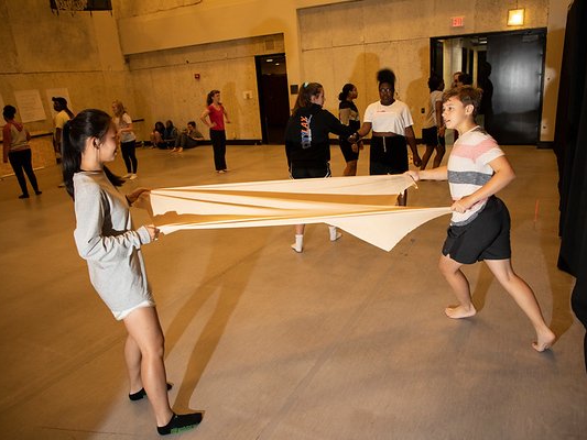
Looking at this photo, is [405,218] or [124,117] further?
[124,117]

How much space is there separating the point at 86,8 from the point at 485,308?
510 inches

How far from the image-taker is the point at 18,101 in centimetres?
1165

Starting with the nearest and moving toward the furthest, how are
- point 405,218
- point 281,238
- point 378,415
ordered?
1. point 378,415
2. point 405,218
3. point 281,238

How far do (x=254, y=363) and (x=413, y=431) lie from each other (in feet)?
3.31

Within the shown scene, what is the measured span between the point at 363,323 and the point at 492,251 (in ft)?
3.25

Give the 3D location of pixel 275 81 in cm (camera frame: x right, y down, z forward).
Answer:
(-48, -378, 1228)

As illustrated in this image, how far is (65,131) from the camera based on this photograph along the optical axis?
6.27ft

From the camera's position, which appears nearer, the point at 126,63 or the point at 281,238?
the point at 281,238

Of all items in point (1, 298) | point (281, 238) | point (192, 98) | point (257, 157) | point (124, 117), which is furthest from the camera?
point (192, 98)

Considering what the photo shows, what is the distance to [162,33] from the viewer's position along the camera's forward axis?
43.6ft

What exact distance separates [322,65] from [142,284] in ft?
33.3

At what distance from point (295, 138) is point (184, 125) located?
10.8 metres

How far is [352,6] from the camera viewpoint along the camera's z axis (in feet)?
34.1

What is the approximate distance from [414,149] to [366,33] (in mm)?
6702

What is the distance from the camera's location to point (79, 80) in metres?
13.1

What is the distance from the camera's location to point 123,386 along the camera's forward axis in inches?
102

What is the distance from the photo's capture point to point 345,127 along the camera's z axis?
4.14 meters

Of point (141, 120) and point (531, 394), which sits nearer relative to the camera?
point (531, 394)

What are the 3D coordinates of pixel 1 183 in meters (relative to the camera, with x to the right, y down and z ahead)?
(-6.57, -0.83, 10.24)

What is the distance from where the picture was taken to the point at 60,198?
7823mm

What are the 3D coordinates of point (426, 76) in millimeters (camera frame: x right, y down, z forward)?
(2994, -3227, 10024)

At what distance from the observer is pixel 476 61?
1012 centimetres
